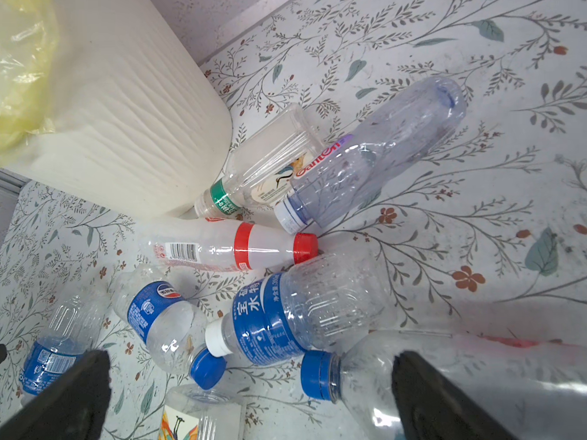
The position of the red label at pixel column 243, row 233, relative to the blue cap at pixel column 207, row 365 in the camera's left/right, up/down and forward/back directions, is 0.031 metres to the right, 0.110 metres up and 0.026 metres forward.
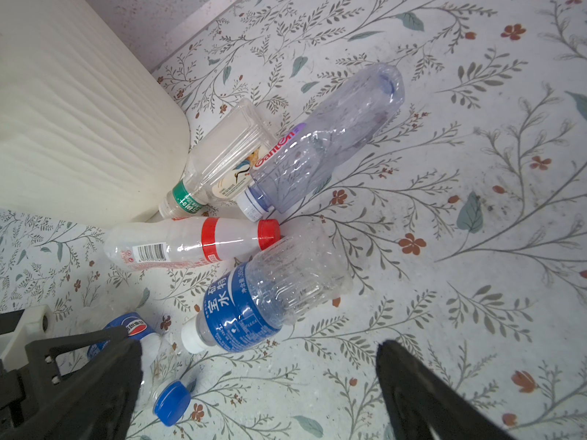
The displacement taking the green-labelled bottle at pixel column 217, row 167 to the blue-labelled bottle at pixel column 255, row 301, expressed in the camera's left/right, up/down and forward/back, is 0.042 metres to the right, 0.111 metres down and 0.064 metres back.
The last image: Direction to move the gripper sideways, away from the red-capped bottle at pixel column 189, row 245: right.
